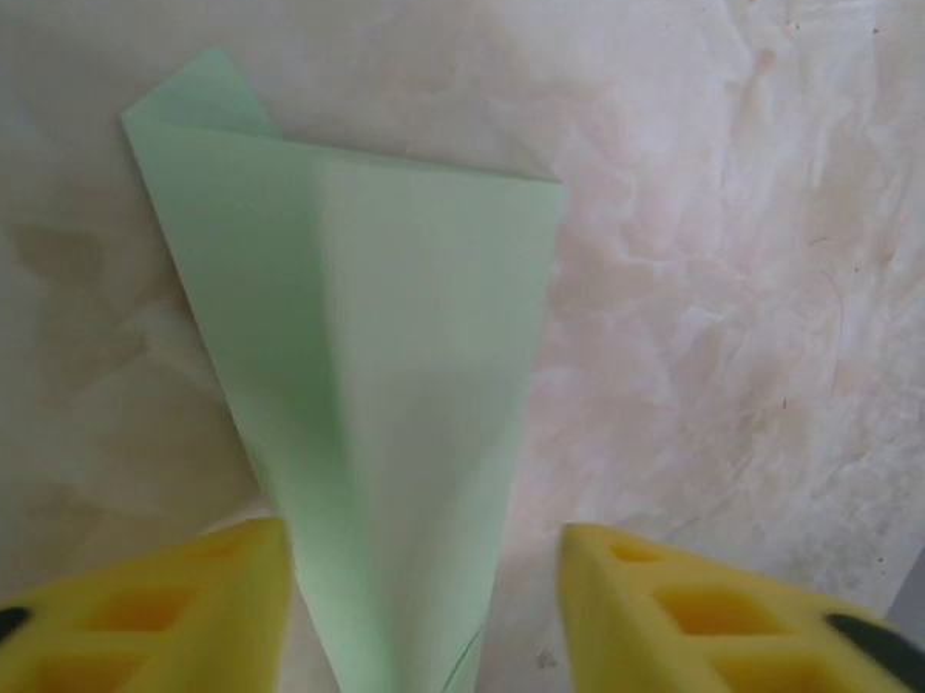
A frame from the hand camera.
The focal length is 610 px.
Prompt: In gripper coordinates, how is the paper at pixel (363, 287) offset from the fingertips? Measure in centimetres.
Response: For the jaws to reach the paper, they need to travel 0.9cm to the left, 4.0cm up and 0.8cm forward.

